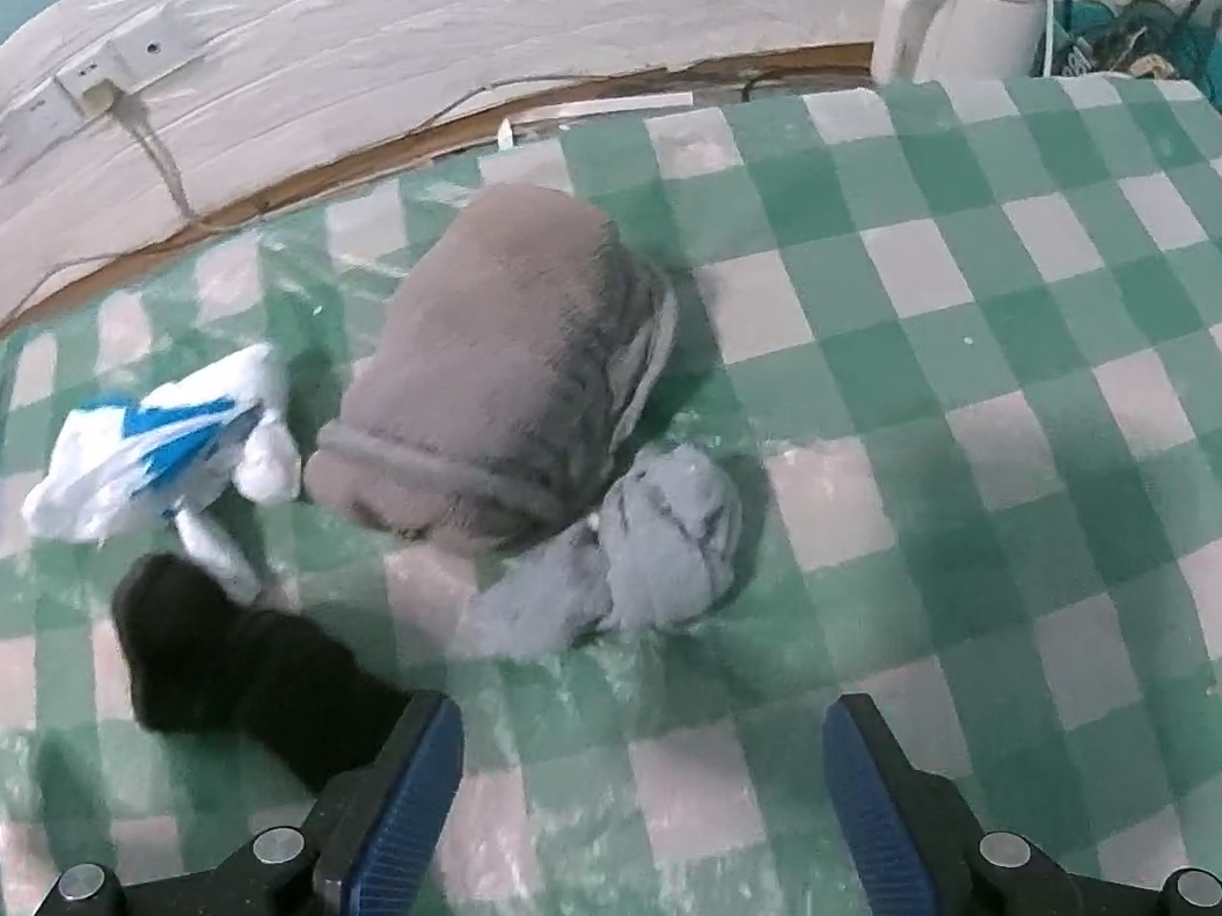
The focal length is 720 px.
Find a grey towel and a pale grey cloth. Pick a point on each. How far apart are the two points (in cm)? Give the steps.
Grey towel: at (507, 376), depth ~ 15.9 cm
Pale grey cloth: at (656, 555), depth ~ 17.1 cm
Difference in the image plane ~ 5.3 cm
Depth difference = 17.1 - 15.9 = 1.2 cm
Distance = sqrt(difference in the image plane**2 + depth difference**2) = sqrt(5.3**2 + 1.2**2) = 5.4 cm
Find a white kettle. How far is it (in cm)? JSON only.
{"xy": [964, 11], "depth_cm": 46.7}
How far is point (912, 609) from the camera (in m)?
0.191
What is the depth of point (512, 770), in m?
0.187
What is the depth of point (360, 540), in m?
0.210
